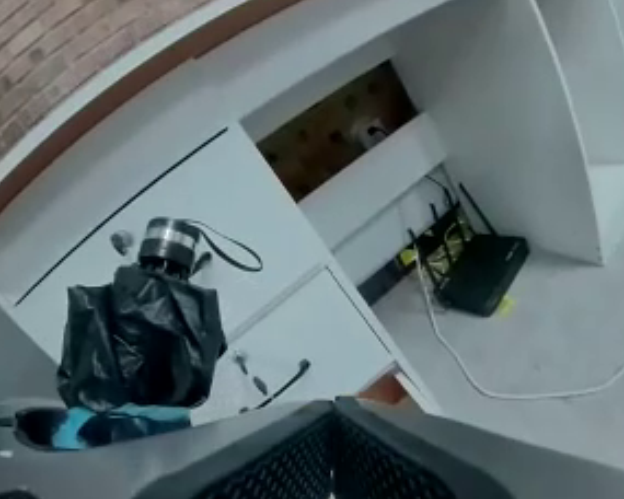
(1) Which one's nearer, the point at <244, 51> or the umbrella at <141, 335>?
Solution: the umbrella at <141, 335>
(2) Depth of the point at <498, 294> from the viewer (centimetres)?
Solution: 70.9 cm
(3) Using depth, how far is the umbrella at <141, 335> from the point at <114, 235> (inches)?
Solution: 6.1 in
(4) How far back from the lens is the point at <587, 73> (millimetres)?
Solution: 584 mm
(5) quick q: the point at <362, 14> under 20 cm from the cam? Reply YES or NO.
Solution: NO
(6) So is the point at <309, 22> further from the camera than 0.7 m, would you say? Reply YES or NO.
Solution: NO
